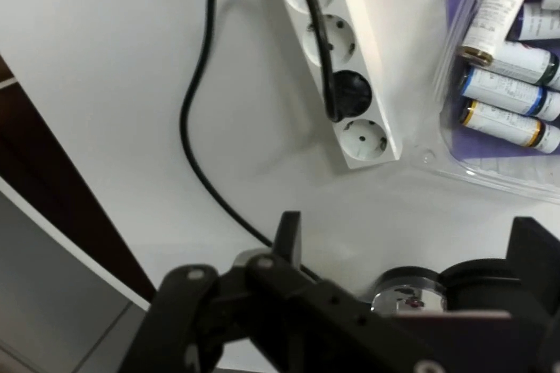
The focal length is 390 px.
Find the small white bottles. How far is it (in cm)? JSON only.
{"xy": [505, 122], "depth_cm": 30.4}
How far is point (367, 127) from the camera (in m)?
0.339
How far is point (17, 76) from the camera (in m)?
0.425
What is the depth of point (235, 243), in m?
0.502
